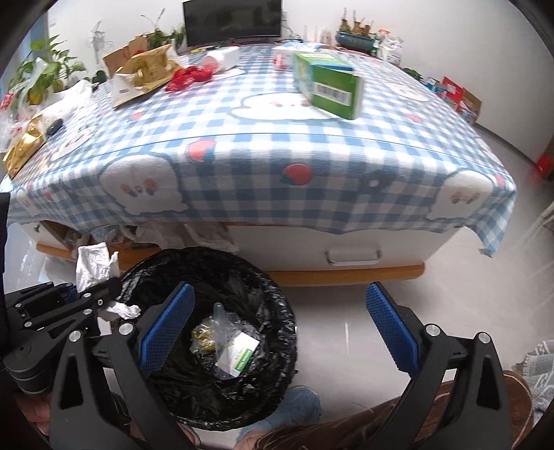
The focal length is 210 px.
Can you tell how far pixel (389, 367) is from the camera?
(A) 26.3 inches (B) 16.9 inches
B
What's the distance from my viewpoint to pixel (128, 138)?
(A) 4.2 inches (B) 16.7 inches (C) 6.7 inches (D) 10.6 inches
C
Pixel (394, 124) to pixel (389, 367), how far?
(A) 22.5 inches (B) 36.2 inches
A
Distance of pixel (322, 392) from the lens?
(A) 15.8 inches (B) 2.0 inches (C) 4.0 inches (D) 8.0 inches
A
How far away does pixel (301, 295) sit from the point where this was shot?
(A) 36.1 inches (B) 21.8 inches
B
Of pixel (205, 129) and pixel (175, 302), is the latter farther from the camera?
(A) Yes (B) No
B
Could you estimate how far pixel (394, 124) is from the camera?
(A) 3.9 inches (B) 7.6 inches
B
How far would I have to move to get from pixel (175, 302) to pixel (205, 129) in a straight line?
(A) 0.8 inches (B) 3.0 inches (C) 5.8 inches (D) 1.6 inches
C
